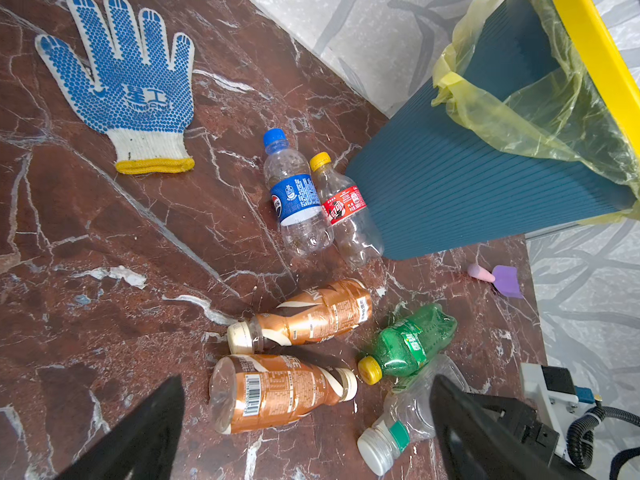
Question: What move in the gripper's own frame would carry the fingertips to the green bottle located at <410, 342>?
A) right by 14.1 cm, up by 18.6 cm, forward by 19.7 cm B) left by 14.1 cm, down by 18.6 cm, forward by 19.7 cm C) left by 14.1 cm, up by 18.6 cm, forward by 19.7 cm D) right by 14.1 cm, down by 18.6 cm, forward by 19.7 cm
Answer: D) right by 14.1 cm, down by 18.6 cm, forward by 19.7 cm

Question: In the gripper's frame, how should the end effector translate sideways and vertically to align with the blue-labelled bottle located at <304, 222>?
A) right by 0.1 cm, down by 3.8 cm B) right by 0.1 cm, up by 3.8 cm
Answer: A) right by 0.1 cm, down by 3.8 cm

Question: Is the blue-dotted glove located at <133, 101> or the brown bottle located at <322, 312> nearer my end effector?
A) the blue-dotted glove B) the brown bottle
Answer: B) the brown bottle

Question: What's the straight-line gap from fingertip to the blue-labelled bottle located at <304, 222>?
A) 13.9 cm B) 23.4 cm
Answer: B) 23.4 cm

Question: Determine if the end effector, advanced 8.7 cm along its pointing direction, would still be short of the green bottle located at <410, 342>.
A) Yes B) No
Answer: A) Yes

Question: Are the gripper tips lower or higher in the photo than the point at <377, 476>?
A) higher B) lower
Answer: A) higher

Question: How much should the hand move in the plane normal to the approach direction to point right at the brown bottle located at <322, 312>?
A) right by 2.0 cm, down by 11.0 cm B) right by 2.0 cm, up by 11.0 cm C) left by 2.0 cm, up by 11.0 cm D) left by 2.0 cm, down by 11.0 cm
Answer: A) right by 2.0 cm, down by 11.0 cm

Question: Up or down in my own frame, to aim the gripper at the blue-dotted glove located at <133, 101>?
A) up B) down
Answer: A) up

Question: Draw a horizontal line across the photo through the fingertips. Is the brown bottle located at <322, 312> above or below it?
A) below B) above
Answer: B) above

